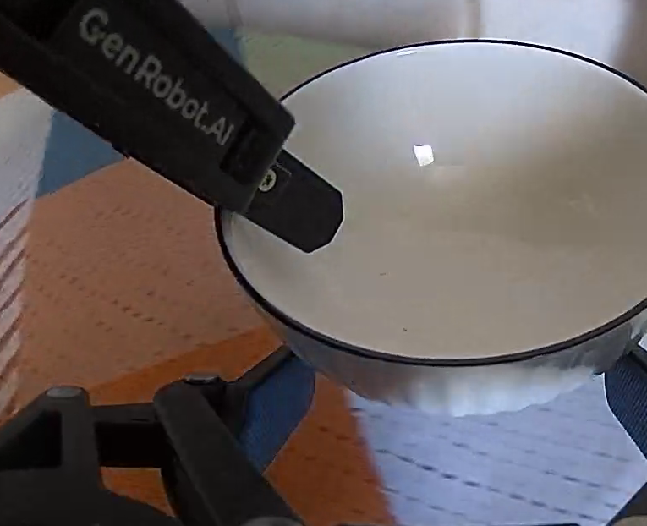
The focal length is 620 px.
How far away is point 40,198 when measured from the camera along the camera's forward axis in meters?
0.295

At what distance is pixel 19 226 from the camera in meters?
0.286

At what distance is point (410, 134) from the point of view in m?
0.158

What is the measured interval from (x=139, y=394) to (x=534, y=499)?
5.34 inches

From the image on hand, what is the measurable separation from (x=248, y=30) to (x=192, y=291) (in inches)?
7.02

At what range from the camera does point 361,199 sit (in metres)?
0.158

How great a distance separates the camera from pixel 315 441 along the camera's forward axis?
7.55 inches

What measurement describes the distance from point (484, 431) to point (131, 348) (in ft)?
0.425

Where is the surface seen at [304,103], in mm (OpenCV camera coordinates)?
(-6, -40, 156)

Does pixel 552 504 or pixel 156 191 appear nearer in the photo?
pixel 552 504

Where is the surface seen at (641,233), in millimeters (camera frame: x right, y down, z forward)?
(67, -6, 121)

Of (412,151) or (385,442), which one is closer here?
(412,151)

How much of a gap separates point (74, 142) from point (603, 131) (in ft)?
0.901

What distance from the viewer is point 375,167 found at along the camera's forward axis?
159mm

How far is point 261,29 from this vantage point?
0.345 meters

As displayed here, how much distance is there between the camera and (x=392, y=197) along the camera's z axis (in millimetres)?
158

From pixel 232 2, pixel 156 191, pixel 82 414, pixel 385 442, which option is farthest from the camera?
pixel 232 2

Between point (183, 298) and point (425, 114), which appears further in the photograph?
point (183, 298)

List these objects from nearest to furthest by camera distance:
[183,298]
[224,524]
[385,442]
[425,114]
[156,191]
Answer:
1. [224,524]
2. [425,114]
3. [385,442]
4. [183,298]
5. [156,191]

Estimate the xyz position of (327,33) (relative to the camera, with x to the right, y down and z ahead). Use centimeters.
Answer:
(-0.1, -12.4, 32.6)

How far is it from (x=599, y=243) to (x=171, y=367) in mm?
152

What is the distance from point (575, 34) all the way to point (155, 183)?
20.3 centimetres

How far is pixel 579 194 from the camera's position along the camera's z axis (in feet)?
0.453
